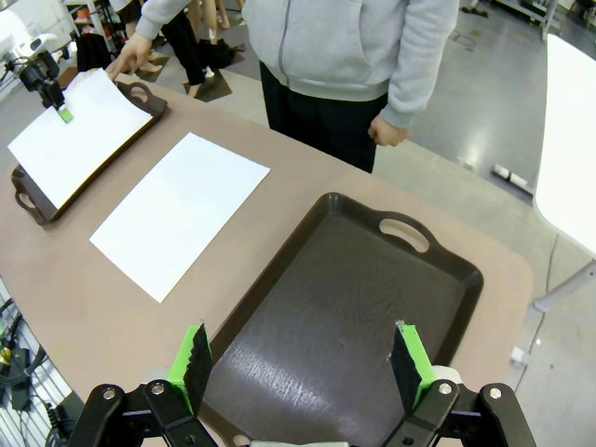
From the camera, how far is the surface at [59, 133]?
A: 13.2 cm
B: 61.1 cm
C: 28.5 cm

B: 61.1 cm

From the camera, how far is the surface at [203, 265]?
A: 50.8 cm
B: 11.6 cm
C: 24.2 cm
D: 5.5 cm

A: 50.8 cm

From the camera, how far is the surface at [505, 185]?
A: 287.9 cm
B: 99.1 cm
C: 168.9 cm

C: 168.9 cm

